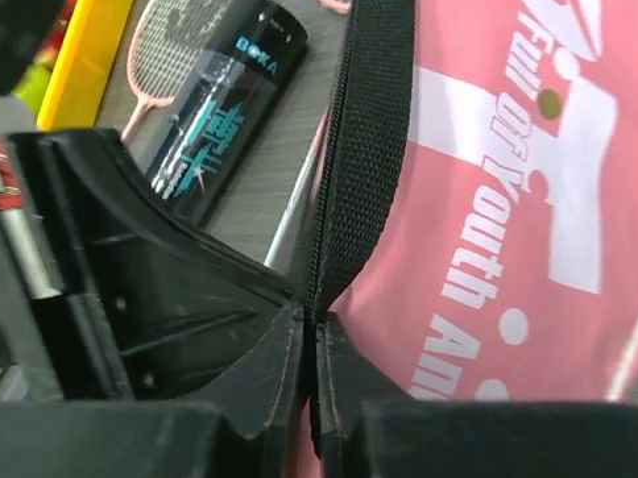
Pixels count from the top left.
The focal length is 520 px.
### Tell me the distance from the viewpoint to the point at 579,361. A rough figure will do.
approximately 8 inches

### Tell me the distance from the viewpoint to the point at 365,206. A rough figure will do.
approximately 6 inches

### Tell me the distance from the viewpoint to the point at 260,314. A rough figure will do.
approximately 7 inches

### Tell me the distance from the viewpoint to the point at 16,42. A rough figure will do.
approximately 7 inches

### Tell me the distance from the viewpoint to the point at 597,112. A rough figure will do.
approximately 8 inches

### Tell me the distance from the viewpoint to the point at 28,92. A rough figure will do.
approximately 22 inches

